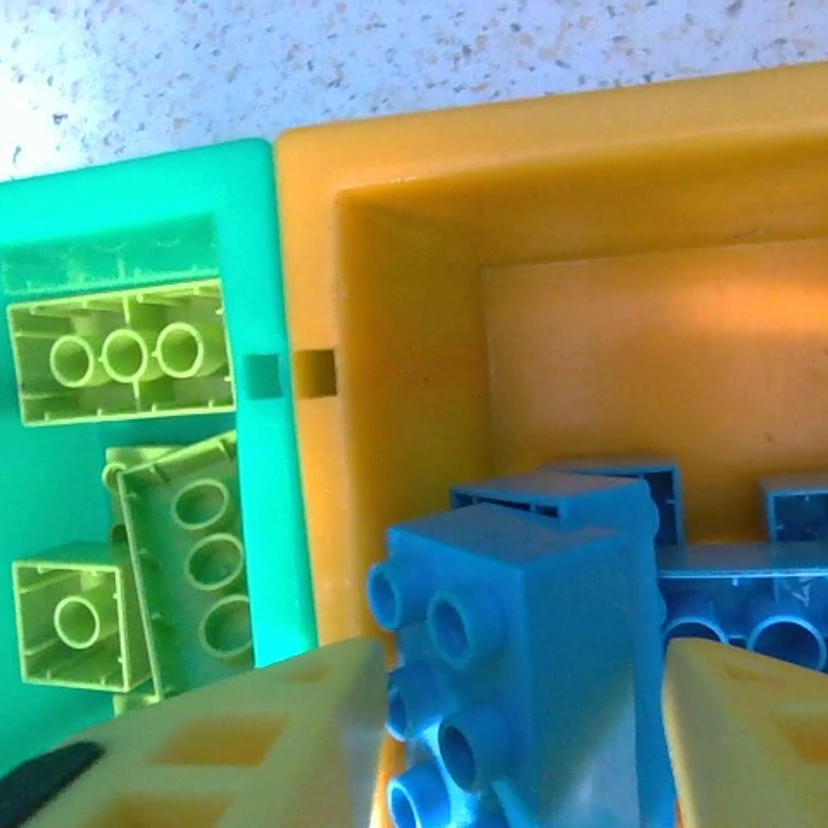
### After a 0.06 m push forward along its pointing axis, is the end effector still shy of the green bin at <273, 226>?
No

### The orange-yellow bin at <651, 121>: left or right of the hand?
Right

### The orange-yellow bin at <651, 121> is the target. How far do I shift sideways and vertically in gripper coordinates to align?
0.016 m right / 0.069 m up

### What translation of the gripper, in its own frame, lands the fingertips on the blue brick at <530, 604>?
0.000 m right / 0.019 m up / 0.008 m back

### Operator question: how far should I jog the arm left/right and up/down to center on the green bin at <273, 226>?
0.037 m left / 0.054 m up

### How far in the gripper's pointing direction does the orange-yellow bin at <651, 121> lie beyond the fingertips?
0.024 m

